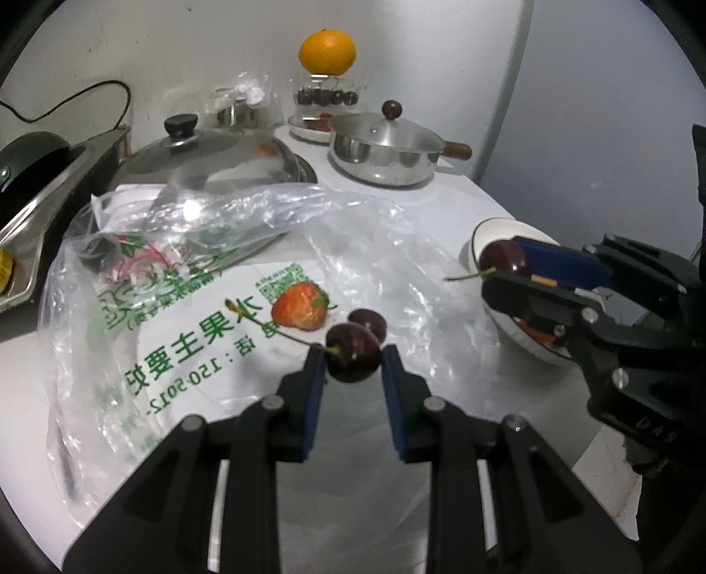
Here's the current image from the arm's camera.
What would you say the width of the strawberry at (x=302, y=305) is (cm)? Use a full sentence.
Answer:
Measured across, the strawberry at (x=302, y=305) comes to 3.4 cm.
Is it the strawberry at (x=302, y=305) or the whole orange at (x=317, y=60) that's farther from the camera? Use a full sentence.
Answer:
For the strawberry at (x=302, y=305) versus the whole orange at (x=317, y=60), the deeper object is the whole orange.
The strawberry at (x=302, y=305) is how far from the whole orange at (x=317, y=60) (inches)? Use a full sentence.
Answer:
The distance from the whole orange at (x=317, y=60) to the strawberry at (x=302, y=305) is 15.3 in.
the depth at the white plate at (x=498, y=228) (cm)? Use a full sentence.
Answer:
The estimated depth of the white plate at (x=498, y=228) from the camera is 26.5 cm.
